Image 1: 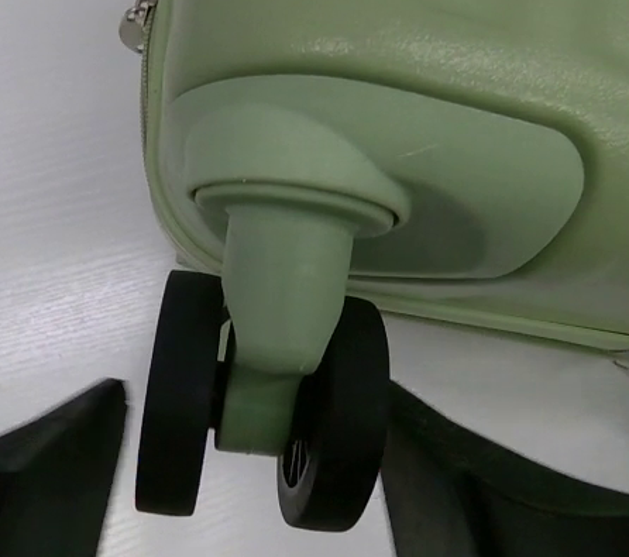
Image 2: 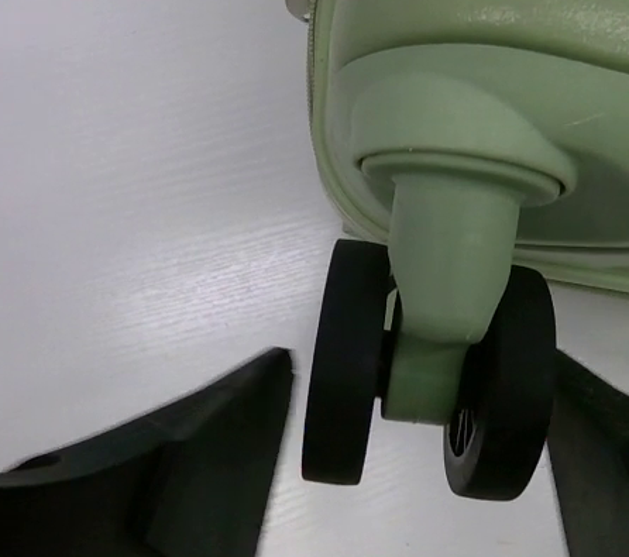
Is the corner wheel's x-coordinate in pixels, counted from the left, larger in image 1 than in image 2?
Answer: no
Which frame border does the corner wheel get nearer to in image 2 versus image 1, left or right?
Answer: right
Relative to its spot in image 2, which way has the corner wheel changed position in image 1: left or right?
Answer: left
